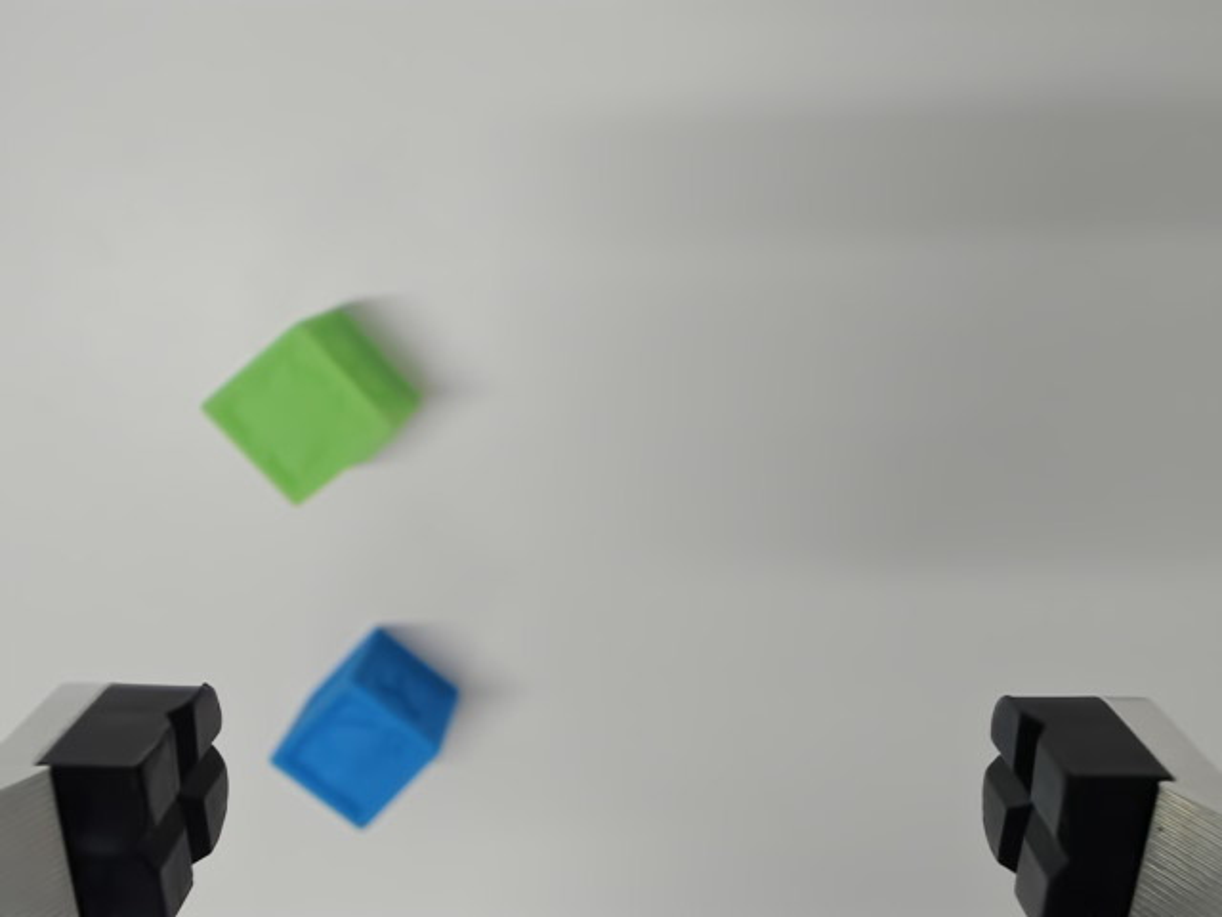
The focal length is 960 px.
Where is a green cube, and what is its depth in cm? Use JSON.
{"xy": [319, 400], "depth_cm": 38.5}
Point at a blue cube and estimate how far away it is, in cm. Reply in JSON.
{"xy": [367, 734], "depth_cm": 42.3}
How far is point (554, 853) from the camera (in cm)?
49.9
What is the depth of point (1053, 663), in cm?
46.8
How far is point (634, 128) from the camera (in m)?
0.40
